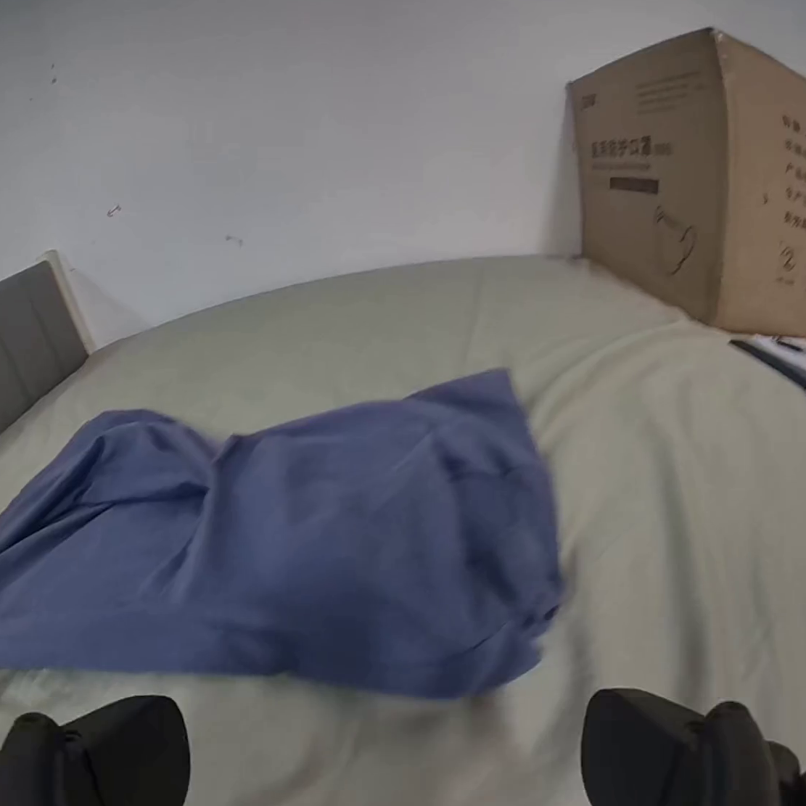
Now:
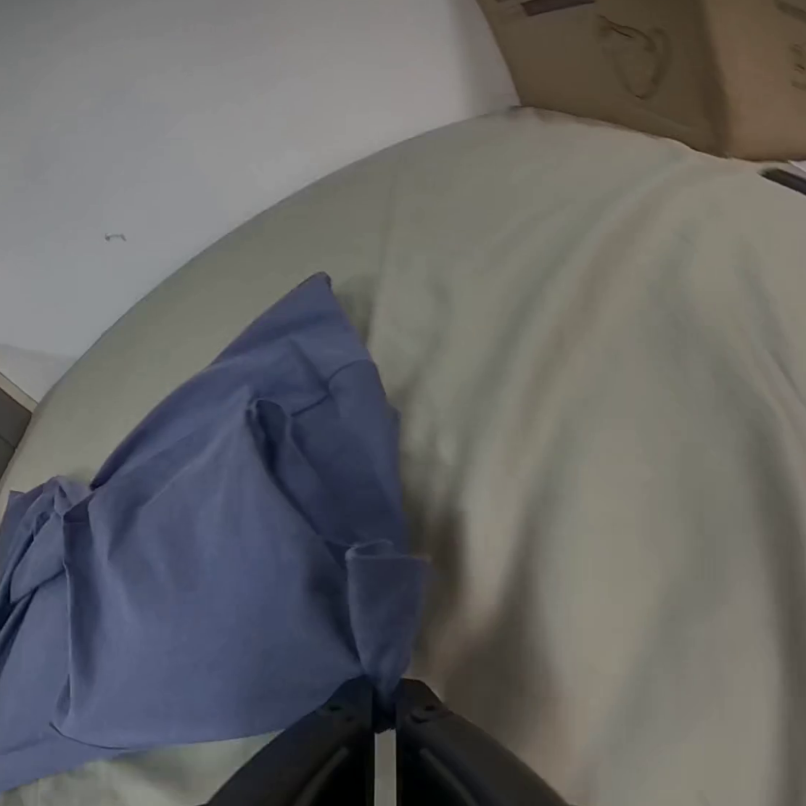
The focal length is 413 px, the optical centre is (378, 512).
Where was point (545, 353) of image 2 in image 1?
[560, 399]
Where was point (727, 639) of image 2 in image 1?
[634, 509]
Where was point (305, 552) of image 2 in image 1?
[432, 438]
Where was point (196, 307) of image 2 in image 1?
[307, 322]
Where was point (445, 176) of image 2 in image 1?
[516, 296]
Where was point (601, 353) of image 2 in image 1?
[588, 405]
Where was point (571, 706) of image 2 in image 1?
[560, 517]
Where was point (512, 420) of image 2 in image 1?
[538, 420]
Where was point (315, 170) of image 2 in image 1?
[411, 255]
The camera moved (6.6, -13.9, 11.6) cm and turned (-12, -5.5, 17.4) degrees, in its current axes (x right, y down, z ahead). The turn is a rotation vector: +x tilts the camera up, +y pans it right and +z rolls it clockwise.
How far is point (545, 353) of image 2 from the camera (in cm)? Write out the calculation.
Match in image 1: (560, 399)
Lens distortion: too large to triangulate
Estimated depth ≈ 17.1 cm
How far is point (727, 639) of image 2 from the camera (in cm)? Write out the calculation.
Match in image 1: (634, 509)
Lens distortion: too large to triangulate
Estimated depth ≈ 9.2 cm
